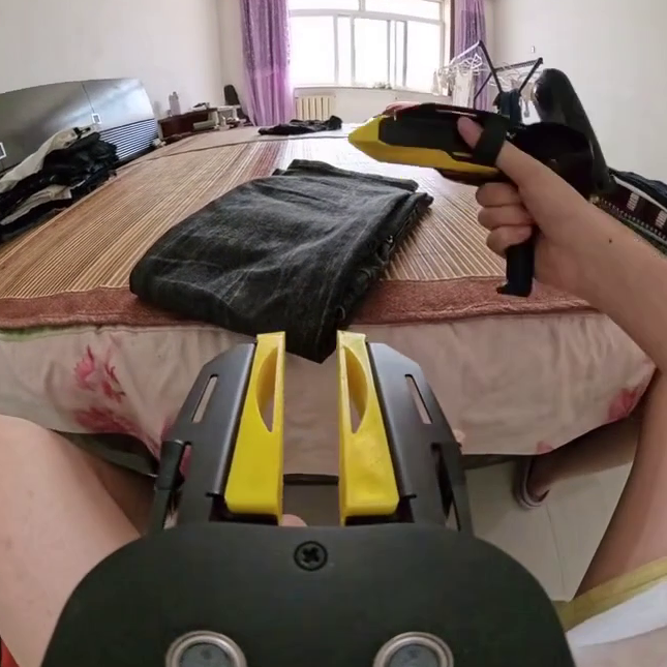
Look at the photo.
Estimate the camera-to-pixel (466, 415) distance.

37.0 centimeters

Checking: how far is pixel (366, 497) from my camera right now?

6.5 centimeters

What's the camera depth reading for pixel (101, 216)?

69.5 centimeters

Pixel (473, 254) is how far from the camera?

47.5 centimeters

